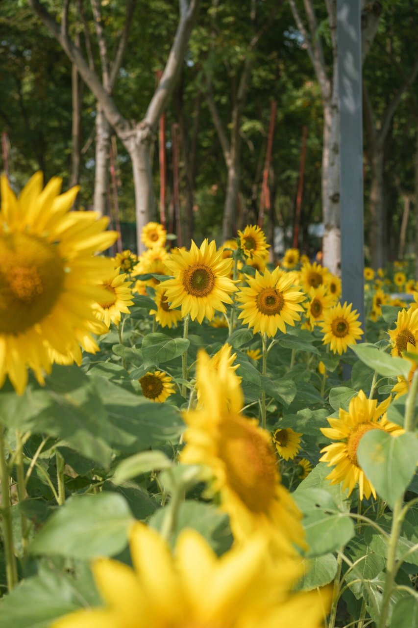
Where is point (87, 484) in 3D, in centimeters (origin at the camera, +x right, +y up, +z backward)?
(-36, -50, -165)

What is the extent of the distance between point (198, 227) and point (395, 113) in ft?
59.4

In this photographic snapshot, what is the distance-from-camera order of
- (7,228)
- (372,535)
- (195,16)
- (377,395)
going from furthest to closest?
(195,16)
(377,395)
(372,535)
(7,228)

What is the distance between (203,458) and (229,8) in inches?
477

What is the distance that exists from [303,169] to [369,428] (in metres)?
10.2

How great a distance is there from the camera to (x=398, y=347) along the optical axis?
2143 millimetres

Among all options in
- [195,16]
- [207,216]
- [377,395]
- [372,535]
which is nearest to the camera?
[372,535]

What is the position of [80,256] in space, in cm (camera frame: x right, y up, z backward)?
(-24, 11, -106)

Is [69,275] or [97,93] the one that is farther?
[97,93]

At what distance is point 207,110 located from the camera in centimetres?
1830

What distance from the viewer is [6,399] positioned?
102 cm

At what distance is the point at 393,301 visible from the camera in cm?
542

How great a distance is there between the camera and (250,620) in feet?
2.12

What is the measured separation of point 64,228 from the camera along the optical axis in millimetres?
1028

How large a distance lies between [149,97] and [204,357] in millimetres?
13911

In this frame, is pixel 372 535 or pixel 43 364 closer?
pixel 43 364

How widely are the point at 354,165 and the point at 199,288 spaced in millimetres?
1778

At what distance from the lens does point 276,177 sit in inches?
739

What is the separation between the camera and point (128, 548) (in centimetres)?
110

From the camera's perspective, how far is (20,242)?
1.00 meters

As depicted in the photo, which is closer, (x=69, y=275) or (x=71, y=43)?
(x=69, y=275)

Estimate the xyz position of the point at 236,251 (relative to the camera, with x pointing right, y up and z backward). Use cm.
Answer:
(15, 35, -318)

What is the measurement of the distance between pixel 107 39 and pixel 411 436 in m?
12.9
